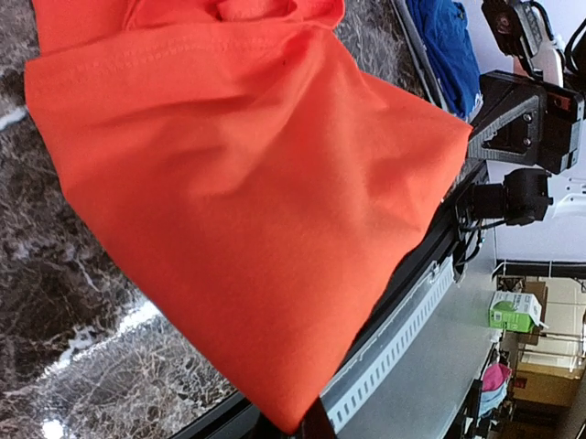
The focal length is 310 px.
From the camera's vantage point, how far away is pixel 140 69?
0.132 metres

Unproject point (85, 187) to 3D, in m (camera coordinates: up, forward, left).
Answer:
(0.014, 0.112, 0.083)

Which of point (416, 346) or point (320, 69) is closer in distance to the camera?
point (320, 69)

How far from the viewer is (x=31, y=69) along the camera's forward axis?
0.340 feet

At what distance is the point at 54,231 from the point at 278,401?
0.418 feet

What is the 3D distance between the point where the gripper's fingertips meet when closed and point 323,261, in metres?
0.044

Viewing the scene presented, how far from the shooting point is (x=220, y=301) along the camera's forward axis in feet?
0.308

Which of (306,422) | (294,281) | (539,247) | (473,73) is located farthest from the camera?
(539,247)

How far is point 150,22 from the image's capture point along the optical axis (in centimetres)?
13.7

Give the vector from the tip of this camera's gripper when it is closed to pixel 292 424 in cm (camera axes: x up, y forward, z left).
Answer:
(0.4, -2.7, 0.1)

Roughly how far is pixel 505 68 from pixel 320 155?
67.7 cm

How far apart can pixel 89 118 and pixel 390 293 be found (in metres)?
0.305

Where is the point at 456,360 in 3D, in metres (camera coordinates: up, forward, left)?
(-0.259, 0.482, -0.317)

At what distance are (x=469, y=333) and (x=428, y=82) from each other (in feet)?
1.559

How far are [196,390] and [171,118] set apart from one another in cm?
15.7

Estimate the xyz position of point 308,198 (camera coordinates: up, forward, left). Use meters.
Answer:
(0.009, 0.126, -0.009)

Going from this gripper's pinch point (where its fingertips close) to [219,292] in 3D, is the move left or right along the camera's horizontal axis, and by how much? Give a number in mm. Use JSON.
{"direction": "left", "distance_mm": 23}

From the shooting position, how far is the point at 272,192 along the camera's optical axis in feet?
0.410

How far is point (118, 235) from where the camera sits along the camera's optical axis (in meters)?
0.108

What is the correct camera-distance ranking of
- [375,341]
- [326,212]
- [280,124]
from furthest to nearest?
1. [375,341]
2. [280,124]
3. [326,212]

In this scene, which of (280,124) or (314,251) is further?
(280,124)

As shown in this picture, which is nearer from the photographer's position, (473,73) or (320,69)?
(320,69)

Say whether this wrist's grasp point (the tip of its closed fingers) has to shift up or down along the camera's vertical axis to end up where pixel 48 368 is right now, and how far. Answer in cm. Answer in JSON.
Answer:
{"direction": "down", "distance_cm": 2.0}

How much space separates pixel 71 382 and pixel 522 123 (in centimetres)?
34.4

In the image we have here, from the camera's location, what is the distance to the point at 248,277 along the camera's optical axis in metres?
0.098

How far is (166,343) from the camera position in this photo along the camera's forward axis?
0.160 metres

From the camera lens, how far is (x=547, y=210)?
36.4cm
